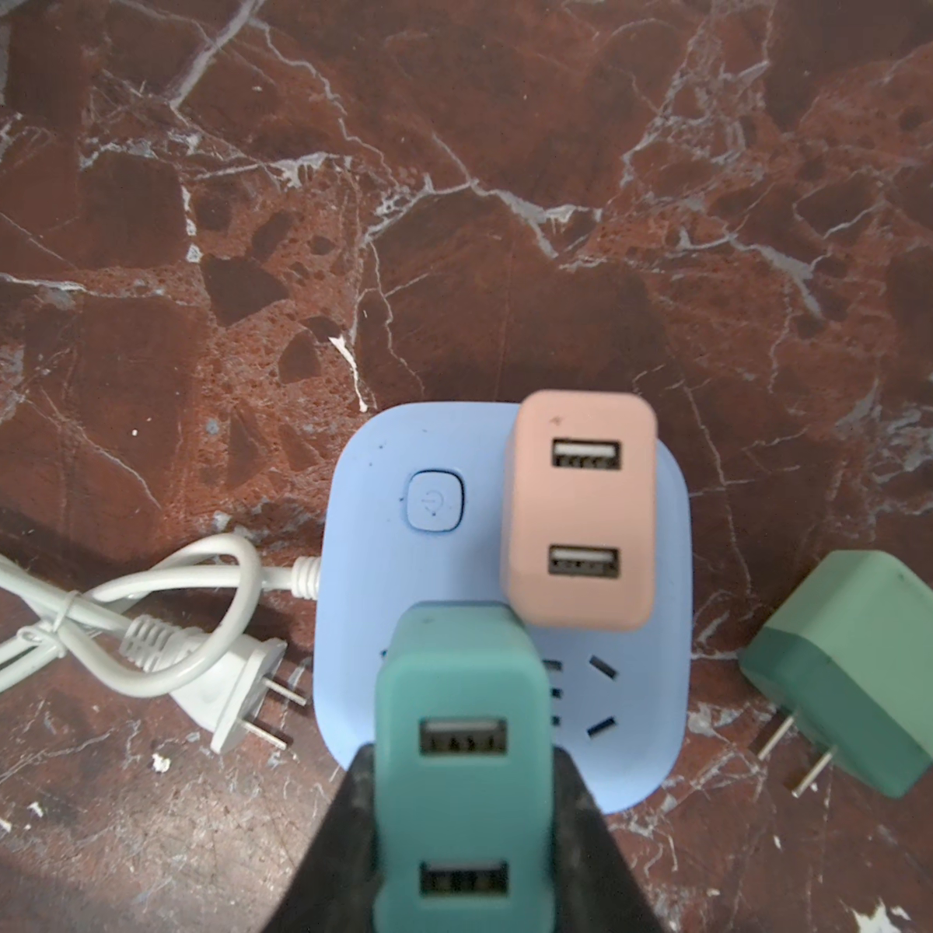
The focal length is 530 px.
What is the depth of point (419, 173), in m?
0.186
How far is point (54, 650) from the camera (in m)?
0.168
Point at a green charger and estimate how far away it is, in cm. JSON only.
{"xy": [876, 669], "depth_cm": 13.5}
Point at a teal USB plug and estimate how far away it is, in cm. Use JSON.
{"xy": [462, 682], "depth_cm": 7.6}
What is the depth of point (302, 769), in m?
0.165
